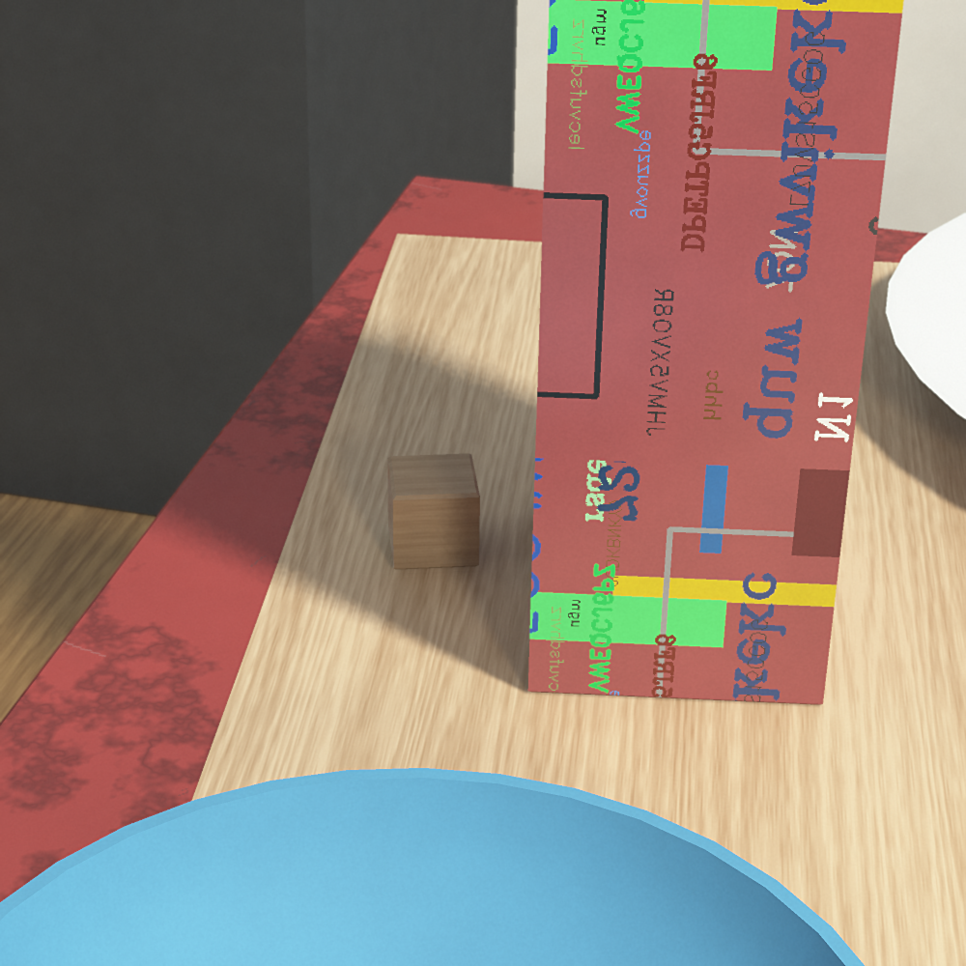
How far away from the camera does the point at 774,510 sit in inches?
18.17

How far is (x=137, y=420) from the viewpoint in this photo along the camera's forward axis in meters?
1.780

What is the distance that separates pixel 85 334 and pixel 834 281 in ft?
4.518

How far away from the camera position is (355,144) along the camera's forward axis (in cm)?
173.5

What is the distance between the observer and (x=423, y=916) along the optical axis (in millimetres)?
400

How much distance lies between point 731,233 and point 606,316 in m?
0.031

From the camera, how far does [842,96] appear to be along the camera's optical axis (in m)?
0.415

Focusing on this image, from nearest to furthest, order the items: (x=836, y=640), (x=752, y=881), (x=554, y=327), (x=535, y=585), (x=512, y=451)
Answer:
(x=752, y=881) < (x=554, y=327) < (x=535, y=585) < (x=836, y=640) < (x=512, y=451)

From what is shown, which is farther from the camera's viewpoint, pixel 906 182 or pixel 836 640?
pixel 906 182

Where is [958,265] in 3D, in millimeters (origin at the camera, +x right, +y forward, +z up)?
(144, 653, 66)

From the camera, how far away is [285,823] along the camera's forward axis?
1.309 ft

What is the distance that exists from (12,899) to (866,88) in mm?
218

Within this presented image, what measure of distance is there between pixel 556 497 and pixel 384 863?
0.320 ft

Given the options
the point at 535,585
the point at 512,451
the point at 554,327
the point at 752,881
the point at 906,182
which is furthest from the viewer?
the point at 906,182

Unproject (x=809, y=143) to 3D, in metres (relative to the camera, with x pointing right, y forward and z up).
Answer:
(0.064, 0.420, 0.066)

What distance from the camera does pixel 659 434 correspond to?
1.489 feet

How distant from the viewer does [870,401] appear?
0.615 m

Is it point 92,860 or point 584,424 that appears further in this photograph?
point 584,424

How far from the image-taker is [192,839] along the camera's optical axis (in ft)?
1.286

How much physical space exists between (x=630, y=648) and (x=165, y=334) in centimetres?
129.3

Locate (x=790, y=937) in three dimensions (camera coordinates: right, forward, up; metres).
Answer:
(0.053, 0.371, -0.078)

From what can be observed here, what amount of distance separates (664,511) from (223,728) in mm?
108
